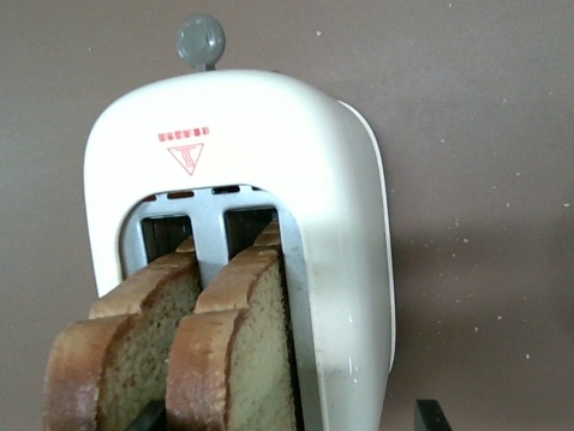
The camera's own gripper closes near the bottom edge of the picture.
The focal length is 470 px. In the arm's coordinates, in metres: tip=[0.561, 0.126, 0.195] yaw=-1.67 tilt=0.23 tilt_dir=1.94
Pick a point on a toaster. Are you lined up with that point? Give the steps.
Toaster: pixel (332, 185)
Spot straight below the gripper: (319, 361)
Error right in the image ≈ 0.006 m
Error up in the image ≈ 0.076 m
Image right, in the arm's axes = (cos(yaw), sin(yaw)) = (cos(-1.67), sin(-1.67)) = (-0.099, -0.995)
Image up, in the arm's axes = (-sin(yaw), cos(yaw)) = (0.995, -0.099)
Move = error right * image right + error up * image up = 0.006 * (-0.099, -0.995) + 0.076 * (0.995, -0.099) = (0.075, -0.013) m
Goal = tip + move = (0.561, 0.126) + (0.075, -0.013) = (0.636, 0.113) m
Length of the move = sqrt(0.075^2 + (-0.013)^2) = 0.076 m
Lined up (within 0.02 m)? 0.076 >= 0.02, so no
